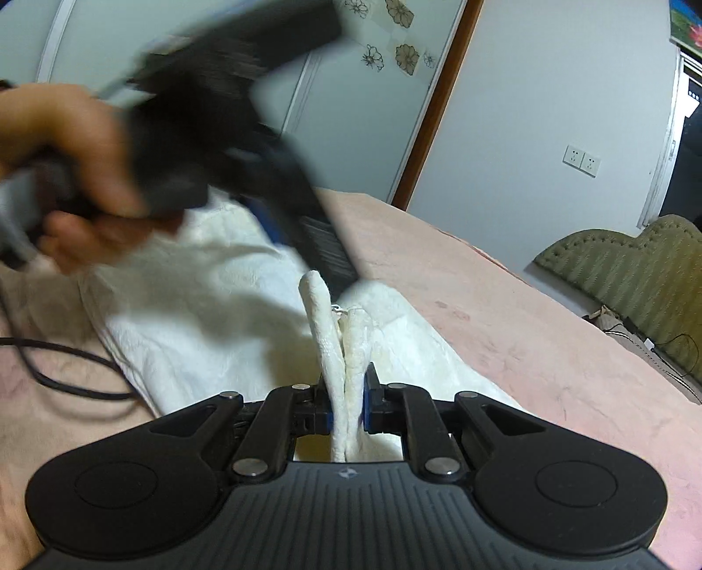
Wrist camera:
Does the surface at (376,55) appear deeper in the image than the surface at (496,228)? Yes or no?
No
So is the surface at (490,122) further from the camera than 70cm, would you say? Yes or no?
Yes
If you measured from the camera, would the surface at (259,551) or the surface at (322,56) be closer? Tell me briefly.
The surface at (259,551).
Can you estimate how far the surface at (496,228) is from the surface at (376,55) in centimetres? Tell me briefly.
Around 92cm, point to point.
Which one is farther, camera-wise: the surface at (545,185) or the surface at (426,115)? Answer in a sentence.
The surface at (426,115) is further away.
